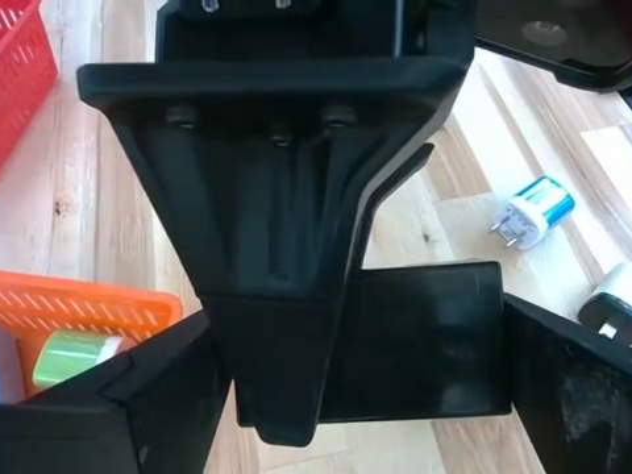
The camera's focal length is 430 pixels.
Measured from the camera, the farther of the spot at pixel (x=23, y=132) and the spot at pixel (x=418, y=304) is the spot at pixel (x=23, y=132).
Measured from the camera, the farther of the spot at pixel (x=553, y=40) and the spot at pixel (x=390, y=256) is the spot at pixel (x=390, y=256).
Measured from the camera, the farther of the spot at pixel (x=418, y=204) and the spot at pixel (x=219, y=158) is the spot at pixel (x=418, y=204).
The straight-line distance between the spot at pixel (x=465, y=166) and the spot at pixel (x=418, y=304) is 23 centimetres.
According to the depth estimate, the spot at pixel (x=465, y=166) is 29 centimetres from the camera.
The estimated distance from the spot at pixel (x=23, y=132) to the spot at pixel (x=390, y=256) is 27 centimetres.
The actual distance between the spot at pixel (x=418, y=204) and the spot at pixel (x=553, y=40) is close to 18 centimetres.
